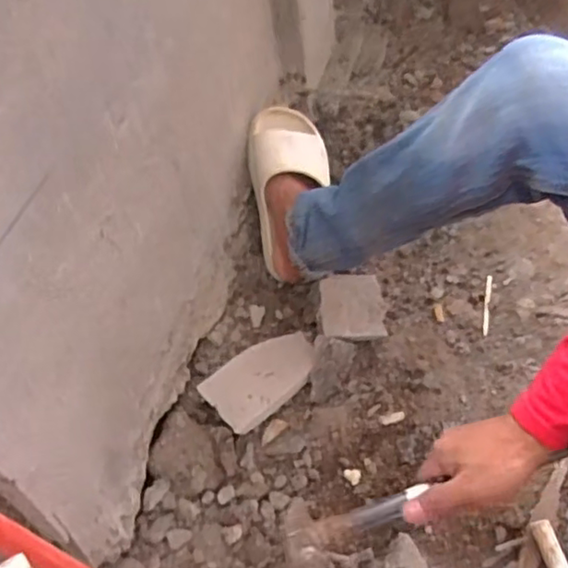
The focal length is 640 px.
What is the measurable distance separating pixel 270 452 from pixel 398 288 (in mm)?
297

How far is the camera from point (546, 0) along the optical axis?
4.727 feet

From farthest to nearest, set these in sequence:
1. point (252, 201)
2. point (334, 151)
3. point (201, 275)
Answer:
point (334, 151), point (252, 201), point (201, 275)

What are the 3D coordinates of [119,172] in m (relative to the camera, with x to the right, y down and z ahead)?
(-0.159, -0.108, 0.627)

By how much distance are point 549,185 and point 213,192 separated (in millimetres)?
453

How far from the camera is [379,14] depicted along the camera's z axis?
1.476 m

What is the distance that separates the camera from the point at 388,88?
1246mm

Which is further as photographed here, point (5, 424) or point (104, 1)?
point (104, 1)

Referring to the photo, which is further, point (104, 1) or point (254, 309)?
point (254, 309)

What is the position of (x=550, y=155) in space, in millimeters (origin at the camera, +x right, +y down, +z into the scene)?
(228, -110, 532)

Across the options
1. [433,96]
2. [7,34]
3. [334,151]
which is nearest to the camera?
[7,34]

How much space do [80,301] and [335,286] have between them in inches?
14.69

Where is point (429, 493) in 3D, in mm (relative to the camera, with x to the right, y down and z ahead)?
(118, 170, 512)

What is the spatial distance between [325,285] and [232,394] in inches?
7.38

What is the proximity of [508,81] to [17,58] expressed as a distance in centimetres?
40.0

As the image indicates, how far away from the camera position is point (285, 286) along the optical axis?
93.1cm

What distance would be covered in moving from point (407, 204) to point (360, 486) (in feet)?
1.101

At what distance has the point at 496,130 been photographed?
564 mm

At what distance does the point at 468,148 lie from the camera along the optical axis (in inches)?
23.62

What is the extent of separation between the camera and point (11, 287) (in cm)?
48.7

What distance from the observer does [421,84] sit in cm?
126.2

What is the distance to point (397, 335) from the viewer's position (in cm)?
85.4

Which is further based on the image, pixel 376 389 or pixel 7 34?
pixel 376 389
